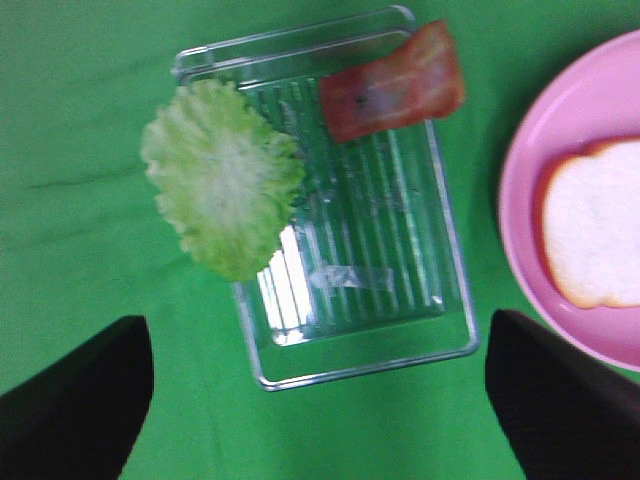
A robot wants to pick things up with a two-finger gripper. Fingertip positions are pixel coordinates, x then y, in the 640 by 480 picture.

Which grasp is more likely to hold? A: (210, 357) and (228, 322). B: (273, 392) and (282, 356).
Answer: B

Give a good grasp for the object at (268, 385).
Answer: [[262, 394], [287, 356]]

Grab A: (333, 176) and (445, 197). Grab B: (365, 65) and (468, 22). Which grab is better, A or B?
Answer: B

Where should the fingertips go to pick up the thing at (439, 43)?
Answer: [[390, 18], [452, 140]]

